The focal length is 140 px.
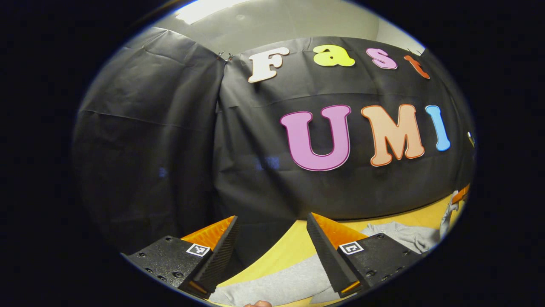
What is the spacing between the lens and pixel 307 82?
608 millimetres

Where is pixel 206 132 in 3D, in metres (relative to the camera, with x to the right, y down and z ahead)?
(-0.347, -0.135, 0.647)

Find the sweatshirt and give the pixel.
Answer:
(281, 279)

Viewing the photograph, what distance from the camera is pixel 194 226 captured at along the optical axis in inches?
17.98

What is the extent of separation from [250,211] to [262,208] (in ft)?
0.24

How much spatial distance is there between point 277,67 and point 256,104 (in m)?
0.32

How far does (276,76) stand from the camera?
0.68 m

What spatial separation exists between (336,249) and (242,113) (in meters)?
0.76

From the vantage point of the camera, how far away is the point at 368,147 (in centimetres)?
49.5

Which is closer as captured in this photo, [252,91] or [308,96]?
[308,96]

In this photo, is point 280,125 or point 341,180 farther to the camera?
point 280,125

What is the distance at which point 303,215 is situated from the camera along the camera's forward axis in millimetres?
652

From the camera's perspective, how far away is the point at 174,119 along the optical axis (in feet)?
1.46

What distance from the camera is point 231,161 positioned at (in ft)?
2.32

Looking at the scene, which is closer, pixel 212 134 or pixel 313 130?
pixel 313 130

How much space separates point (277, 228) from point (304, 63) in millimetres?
1082

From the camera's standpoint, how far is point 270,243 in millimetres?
641

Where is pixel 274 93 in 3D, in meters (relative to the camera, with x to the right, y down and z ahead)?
(0.011, -0.384, 0.670)
